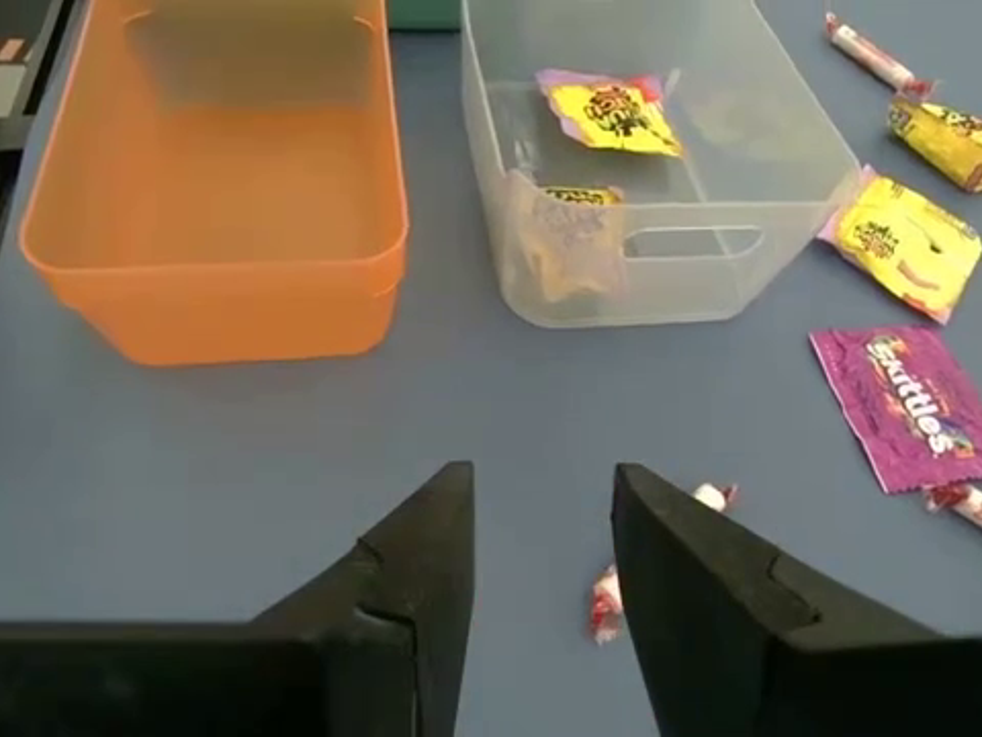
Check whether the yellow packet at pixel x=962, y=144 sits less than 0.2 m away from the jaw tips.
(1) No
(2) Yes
1
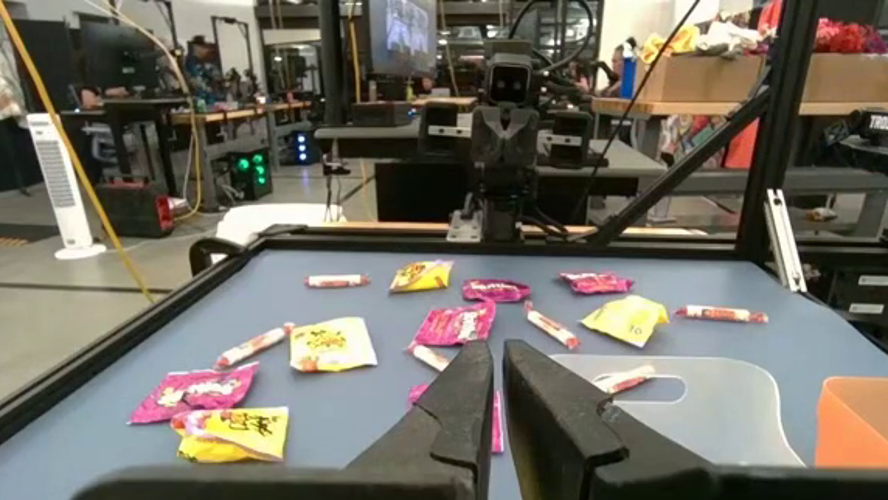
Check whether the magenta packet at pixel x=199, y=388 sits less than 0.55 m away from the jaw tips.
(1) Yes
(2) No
1
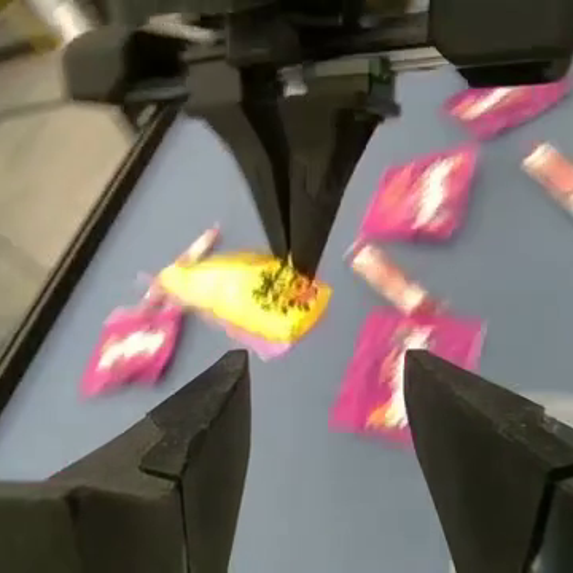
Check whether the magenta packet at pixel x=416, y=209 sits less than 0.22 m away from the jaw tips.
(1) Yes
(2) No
2
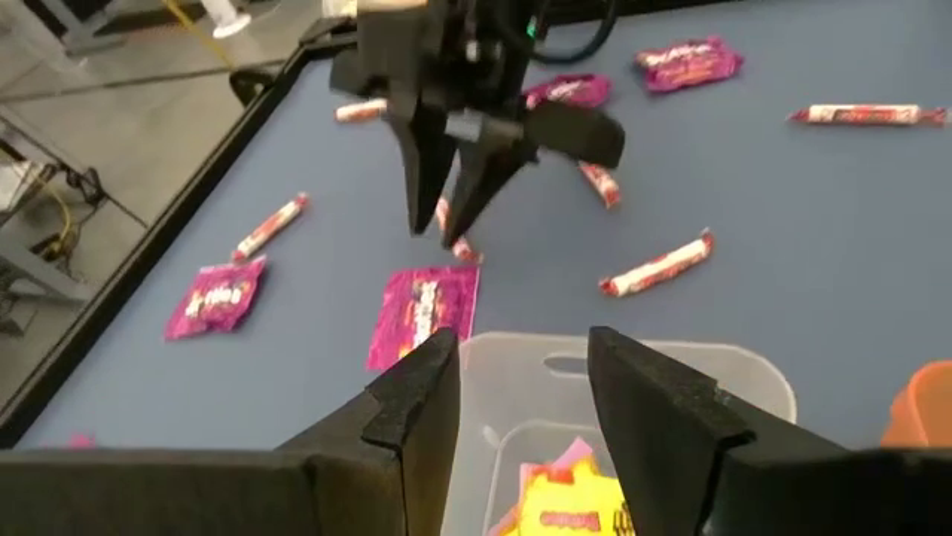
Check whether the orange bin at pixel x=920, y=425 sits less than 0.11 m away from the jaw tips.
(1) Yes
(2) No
2
